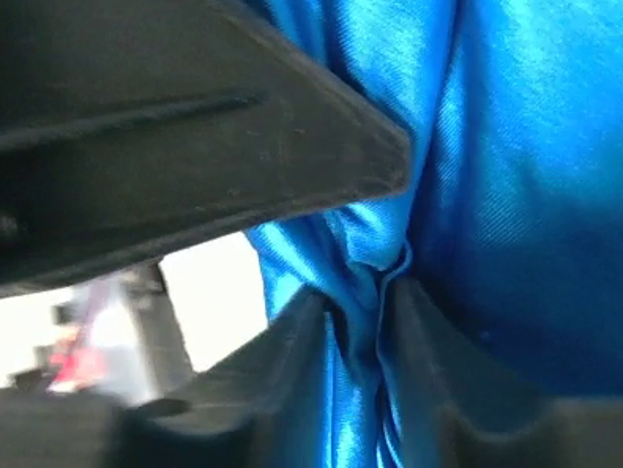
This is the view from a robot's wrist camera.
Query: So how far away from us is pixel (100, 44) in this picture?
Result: 4.0 inches
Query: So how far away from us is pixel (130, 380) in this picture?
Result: 21.2 inches
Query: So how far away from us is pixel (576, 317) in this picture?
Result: 4.2 inches
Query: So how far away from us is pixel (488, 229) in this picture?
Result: 4.7 inches
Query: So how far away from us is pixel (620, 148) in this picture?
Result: 3.6 inches
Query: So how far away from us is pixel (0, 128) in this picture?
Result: 3.8 inches
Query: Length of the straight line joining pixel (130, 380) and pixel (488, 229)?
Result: 18.7 inches
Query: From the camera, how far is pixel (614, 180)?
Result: 3.7 inches
